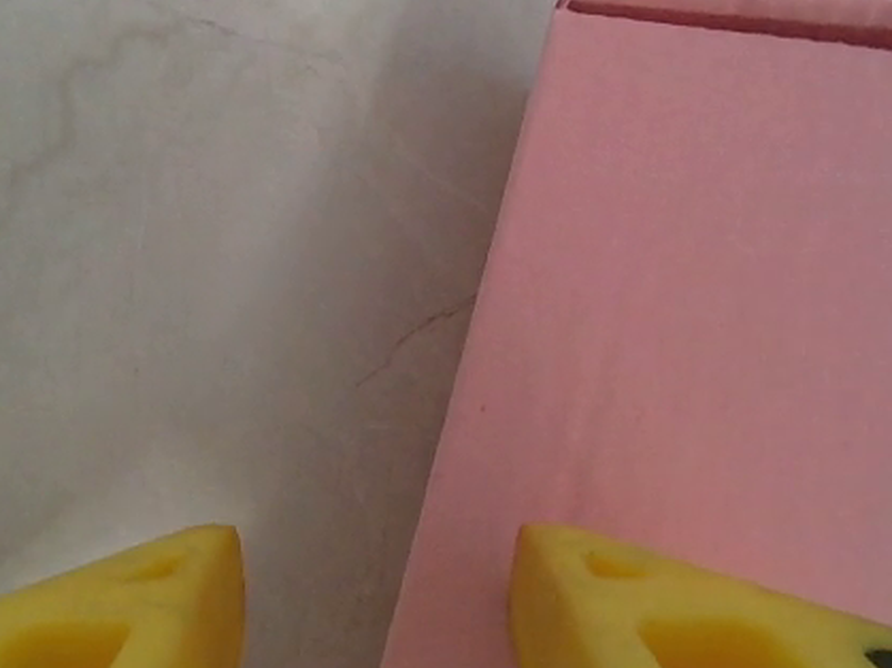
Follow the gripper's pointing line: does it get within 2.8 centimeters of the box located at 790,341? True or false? false
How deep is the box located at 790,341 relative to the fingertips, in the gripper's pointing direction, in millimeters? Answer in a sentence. Looking down the gripper's axis, the fingertips are behind the box located at 790,341 by 14 millimeters.
